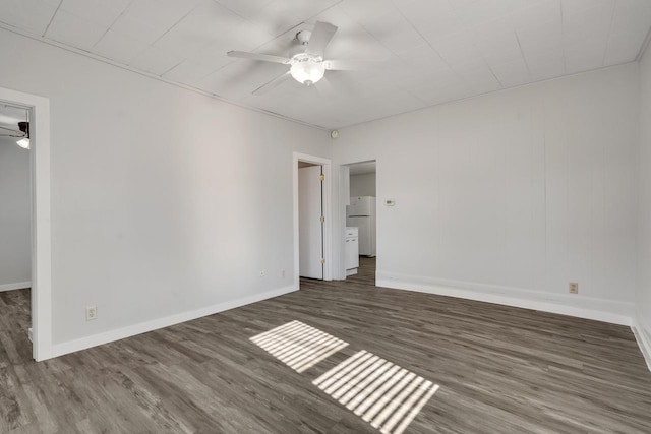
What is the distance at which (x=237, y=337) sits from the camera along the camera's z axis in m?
2.94

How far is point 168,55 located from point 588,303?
16.4ft

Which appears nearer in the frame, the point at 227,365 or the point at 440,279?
the point at 227,365

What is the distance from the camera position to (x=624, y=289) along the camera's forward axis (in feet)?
10.3

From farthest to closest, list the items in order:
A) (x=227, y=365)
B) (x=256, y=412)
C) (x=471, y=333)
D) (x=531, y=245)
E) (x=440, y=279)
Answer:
(x=440, y=279), (x=531, y=245), (x=471, y=333), (x=227, y=365), (x=256, y=412)

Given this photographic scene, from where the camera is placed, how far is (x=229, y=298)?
12.8 feet

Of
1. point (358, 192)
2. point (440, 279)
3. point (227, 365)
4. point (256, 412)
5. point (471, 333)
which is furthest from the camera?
point (358, 192)

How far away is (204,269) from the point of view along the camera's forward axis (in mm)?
3645

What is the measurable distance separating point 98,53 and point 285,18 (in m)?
1.82

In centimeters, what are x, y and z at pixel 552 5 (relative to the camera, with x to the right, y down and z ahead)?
(167, -156, 224)

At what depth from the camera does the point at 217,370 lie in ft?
7.59

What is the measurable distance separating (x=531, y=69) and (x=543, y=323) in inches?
106

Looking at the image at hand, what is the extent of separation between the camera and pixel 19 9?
7.10ft

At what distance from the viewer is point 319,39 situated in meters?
2.13

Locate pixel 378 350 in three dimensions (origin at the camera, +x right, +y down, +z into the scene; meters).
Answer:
(0.46, 1.15, 2.63)

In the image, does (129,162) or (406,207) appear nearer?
(129,162)

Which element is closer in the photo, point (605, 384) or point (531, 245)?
point (605, 384)

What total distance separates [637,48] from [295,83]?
3.30 metres

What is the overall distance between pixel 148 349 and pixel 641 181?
483cm

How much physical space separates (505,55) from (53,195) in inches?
169

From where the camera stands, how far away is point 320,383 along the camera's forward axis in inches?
83.1

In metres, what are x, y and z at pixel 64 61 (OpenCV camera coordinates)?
(-2.28, -1.36, 2.66)

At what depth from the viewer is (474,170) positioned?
4.09 m
